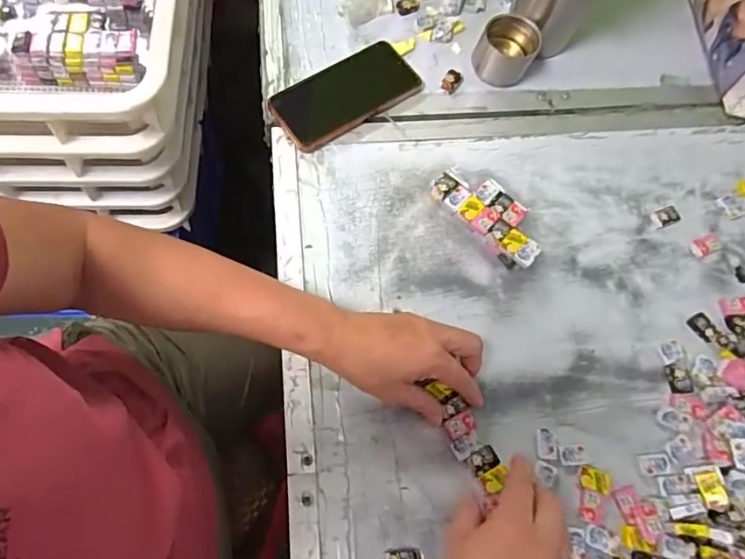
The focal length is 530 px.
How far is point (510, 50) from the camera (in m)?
0.58
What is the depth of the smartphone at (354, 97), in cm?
59.6
